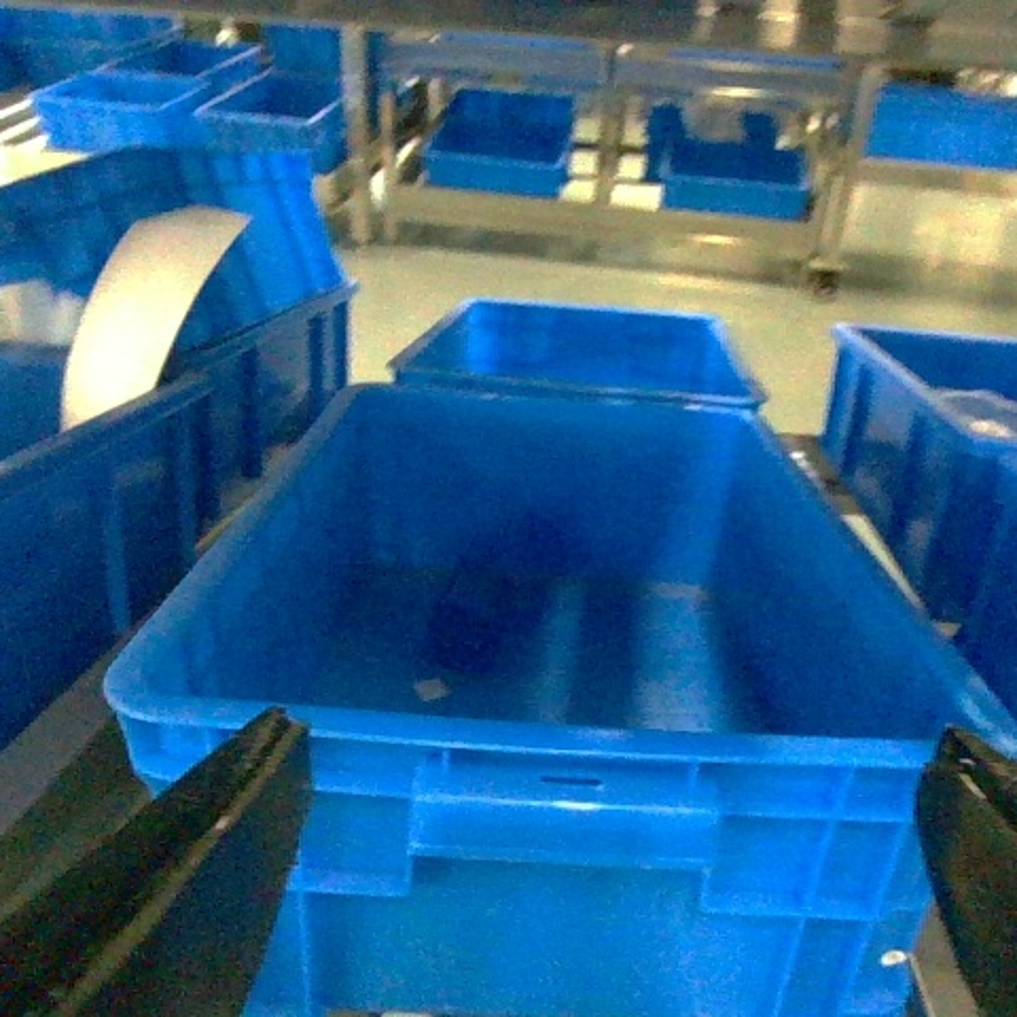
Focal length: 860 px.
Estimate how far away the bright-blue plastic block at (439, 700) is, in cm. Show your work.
Real span ≈ 31.1 cm
Edges: (108, 697), (998, 706)
Span in the image = √((998 − 108)² + (706 − 697)²) = 890 px
Depth = focal length × real span / span in the image = 860 × 31.1 / 890 = 30.1 cm
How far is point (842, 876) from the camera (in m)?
0.308
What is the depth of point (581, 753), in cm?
27.3
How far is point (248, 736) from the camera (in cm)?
9.9
